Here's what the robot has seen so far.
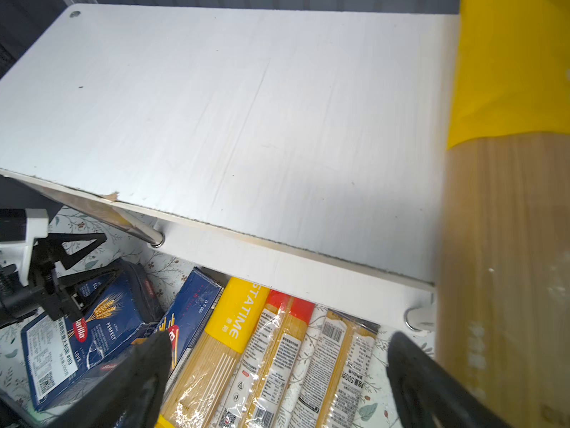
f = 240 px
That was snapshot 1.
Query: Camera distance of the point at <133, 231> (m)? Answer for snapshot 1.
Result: 0.393
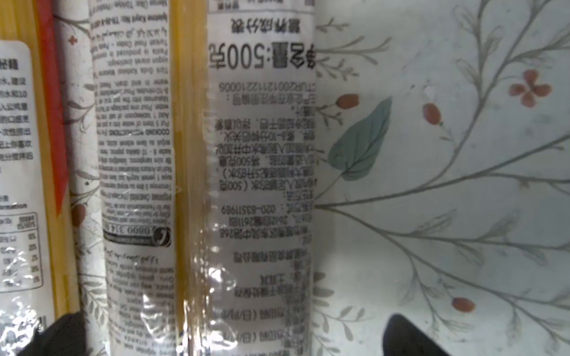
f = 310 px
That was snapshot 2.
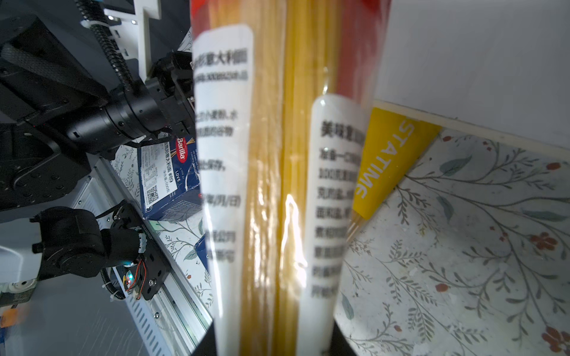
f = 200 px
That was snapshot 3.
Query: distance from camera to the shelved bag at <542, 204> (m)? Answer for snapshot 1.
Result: 0.099
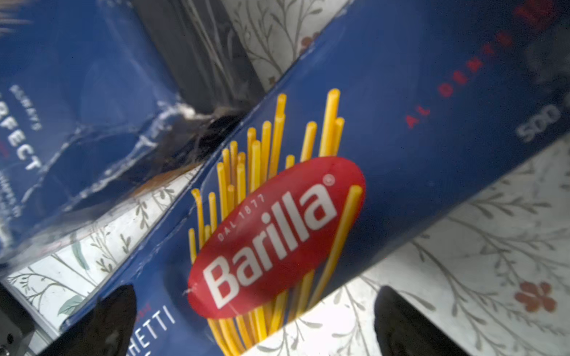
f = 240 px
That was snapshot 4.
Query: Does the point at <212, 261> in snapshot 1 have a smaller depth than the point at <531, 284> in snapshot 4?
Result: Nope
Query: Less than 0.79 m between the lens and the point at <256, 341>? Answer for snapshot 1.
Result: Yep
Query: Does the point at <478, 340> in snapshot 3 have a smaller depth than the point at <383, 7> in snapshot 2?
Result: Nope
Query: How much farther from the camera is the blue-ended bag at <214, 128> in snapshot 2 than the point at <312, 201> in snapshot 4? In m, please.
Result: 0.020
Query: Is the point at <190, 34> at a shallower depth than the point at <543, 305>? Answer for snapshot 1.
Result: Nope
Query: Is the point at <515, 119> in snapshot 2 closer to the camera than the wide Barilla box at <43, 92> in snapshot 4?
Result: Nope
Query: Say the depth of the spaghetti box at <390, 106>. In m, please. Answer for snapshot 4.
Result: 0.072
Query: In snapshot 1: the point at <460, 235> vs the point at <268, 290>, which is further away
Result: point at <268, 290>
